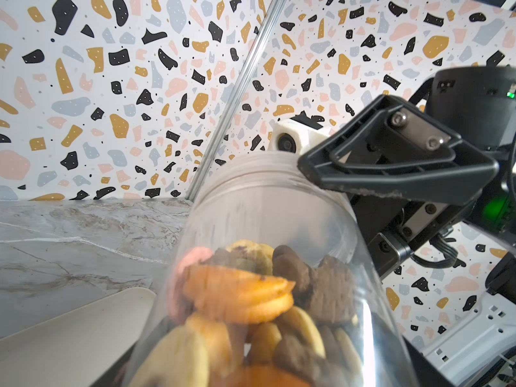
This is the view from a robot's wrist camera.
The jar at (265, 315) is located 4.6 cm from the end effector's fingertips.
